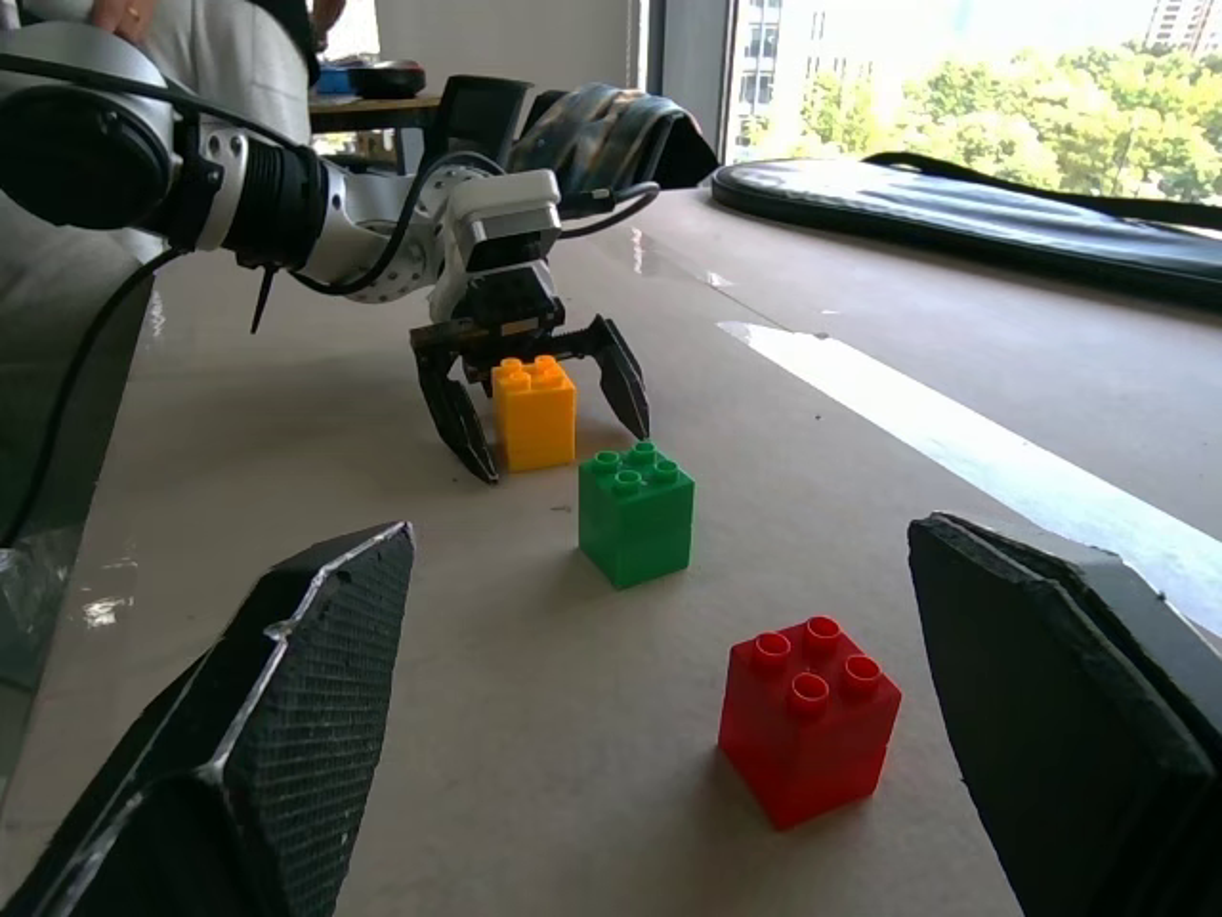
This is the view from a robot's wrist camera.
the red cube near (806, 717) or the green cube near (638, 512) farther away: the green cube
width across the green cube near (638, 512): 4 cm
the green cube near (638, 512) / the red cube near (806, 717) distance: 10 cm
